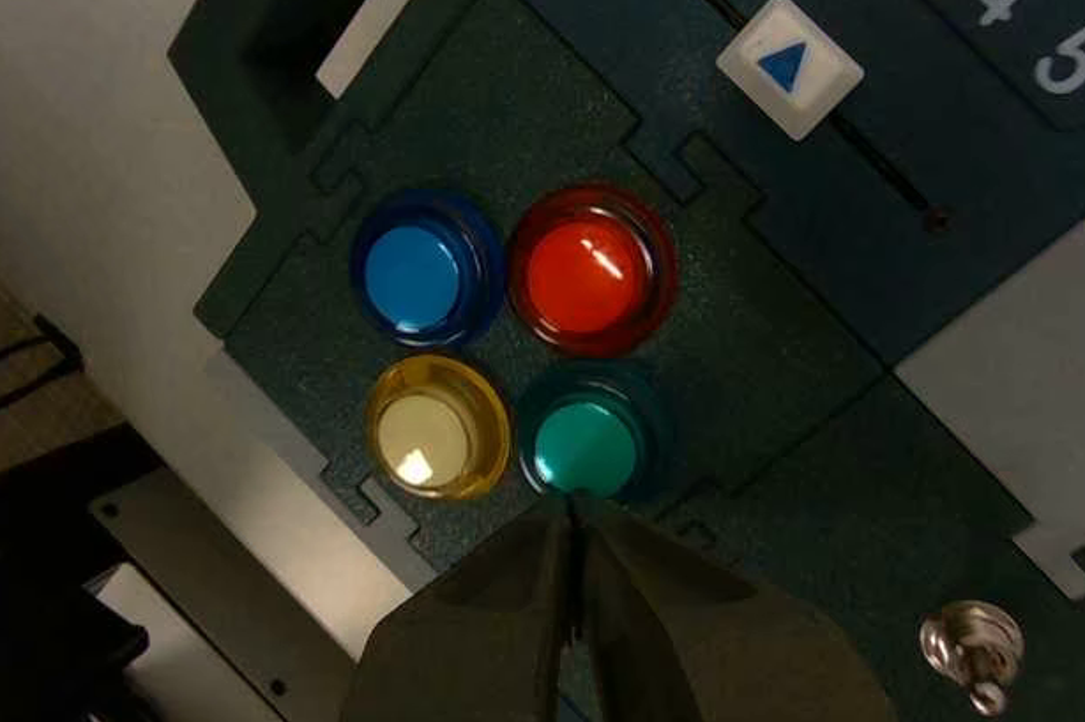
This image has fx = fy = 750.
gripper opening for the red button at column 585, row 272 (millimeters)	22
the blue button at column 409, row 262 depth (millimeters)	150
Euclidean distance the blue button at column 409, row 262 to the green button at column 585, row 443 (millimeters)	50
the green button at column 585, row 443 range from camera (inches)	6
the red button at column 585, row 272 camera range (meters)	0.14
